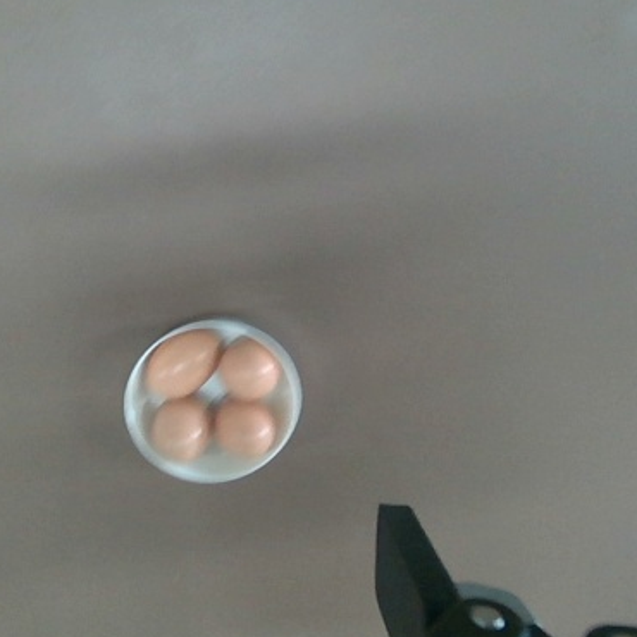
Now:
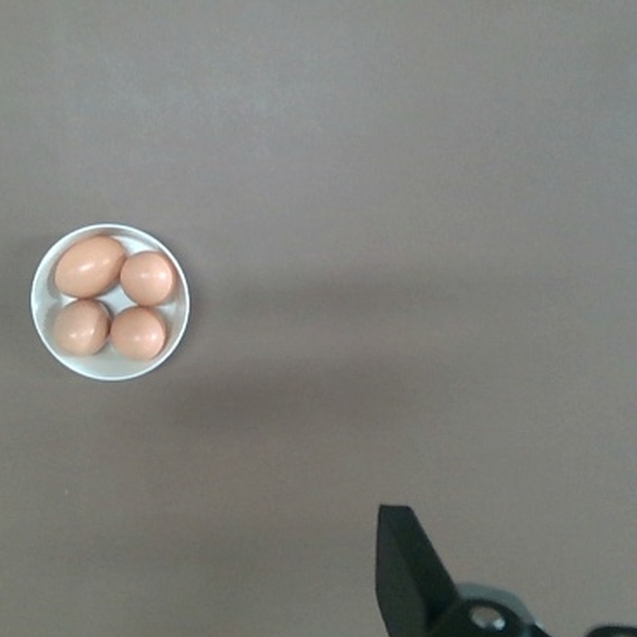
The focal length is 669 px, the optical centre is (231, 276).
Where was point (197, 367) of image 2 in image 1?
[301, 445]
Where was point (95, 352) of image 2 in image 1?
[199, 454]
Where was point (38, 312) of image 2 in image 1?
[134, 419]
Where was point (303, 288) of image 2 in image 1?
[409, 352]
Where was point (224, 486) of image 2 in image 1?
[339, 556]
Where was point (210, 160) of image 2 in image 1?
[299, 230]
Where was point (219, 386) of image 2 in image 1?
[326, 461]
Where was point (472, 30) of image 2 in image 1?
[582, 52]
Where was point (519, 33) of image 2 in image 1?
[634, 50]
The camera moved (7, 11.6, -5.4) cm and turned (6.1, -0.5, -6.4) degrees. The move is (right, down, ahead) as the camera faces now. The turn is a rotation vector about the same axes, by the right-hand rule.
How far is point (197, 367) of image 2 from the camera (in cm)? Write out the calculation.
Match in image 1: (301, 445)
Lens distortion: small
Corrected for the turn = (301, 445) rotated by (-6.1, 0.5, 6.4) degrees = (285, 531)
Parallax in y = 531 - 367 = 164 px
Pixels from centre = 531 - 276 = 255 px
Depth = (focal length · move down - pixels from centre · move ahead) / parallax = (669 · 11.6 - 255 · (-5.4)) / 164 = (7760.4 - (-1377)) / 164 = 9137.4 / 164 = 55.7 cm
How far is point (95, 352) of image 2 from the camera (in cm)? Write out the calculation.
Match in image 1: (199, 454)
Lens distortion: small
Corrected for the turn = (199, 454) rotated by (-6.1, 0.5, 6.4) degrees = (179, 528)
Parallax in y = 528 - 352 = 176 px
Pixels from centre = 528 - 276 = 252 px
Depth = (focal length · move down - pixels from centre · move ahead) / parallax = (669 · 11.6 - 252 · (-5.4)) / 176 = (7760.4 - (-1360.8)) / 176 = 9121.2 / 176 = 51.8 cm
